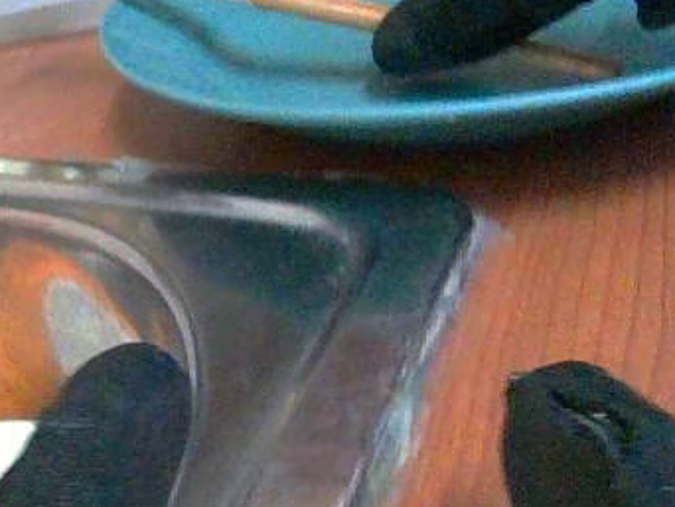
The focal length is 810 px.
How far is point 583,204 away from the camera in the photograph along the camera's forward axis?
207 millimetres

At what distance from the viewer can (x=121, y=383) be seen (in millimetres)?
86

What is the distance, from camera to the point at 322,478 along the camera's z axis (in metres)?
0.14

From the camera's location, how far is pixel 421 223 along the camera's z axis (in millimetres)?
200

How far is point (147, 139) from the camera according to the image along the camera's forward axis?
27.7 cm

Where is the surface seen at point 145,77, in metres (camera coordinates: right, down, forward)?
(-0.057, -0.051, 0.234)

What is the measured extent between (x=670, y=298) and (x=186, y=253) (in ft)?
0.38

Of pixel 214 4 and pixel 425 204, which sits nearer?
pixel 425 204

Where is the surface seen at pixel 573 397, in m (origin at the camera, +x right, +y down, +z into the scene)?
(0.025, 0.016, 0.087)

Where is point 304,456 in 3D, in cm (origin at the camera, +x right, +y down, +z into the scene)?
(-0.6, 3.7, 14.2)

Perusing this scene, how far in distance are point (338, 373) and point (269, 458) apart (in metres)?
0.03

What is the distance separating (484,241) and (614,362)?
0.05m

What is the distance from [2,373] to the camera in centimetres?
28.4

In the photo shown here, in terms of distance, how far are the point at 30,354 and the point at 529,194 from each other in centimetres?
17.6

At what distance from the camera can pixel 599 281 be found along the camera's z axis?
183 mm

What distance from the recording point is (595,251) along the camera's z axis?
19.1 cm

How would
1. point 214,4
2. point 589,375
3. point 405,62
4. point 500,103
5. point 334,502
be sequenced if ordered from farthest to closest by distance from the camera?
1. point 214,4
2. point 405,62
3. point 500,103
4. point 334,502
5. point 589,375

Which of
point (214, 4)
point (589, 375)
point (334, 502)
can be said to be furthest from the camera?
point (214, 4)

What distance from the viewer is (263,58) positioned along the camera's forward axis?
29.6 cm

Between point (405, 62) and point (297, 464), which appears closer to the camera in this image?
point (297, 464)

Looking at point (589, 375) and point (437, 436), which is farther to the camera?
point (437, 436)

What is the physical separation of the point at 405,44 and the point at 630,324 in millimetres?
114

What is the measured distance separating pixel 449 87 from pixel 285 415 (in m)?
0.14
